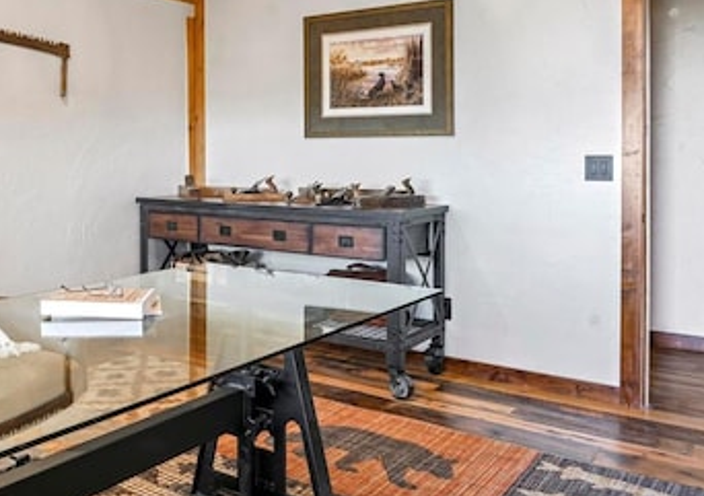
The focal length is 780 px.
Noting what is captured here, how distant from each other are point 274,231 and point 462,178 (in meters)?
1.02

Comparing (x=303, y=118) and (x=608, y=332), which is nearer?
(x=608, y=332)

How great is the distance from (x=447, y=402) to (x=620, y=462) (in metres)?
0.83

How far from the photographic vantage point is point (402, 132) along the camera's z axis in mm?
4314

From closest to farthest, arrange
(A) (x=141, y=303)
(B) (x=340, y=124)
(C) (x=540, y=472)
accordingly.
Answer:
(A) (x=141, y=303) < (C) (x=540, y=472) < (B) (x=340, y=124)

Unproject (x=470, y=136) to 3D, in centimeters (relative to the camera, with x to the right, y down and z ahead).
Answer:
(60, -58, 413)

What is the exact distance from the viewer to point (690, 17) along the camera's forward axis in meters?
4.77

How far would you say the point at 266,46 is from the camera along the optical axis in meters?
4.72

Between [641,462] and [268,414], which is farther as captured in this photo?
[641,462]

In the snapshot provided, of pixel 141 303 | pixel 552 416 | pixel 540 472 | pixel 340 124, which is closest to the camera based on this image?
pixel 141 303

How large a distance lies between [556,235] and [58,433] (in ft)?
10.2

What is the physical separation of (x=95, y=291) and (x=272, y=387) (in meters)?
0.60

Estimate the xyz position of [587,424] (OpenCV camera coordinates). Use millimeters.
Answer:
(964, 732, 3513)

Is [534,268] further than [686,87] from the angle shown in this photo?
No

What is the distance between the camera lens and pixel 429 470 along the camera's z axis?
9.53ft

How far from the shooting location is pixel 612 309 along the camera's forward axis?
151 inches

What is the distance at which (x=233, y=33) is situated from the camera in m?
4.84

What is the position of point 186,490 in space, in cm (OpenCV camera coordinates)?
(-56, 81, 260)

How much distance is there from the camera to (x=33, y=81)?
3.90 metres

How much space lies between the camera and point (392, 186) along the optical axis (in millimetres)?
4319

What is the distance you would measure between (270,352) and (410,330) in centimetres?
227

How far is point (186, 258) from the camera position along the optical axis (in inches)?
182

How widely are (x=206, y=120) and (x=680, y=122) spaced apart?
9.36ft
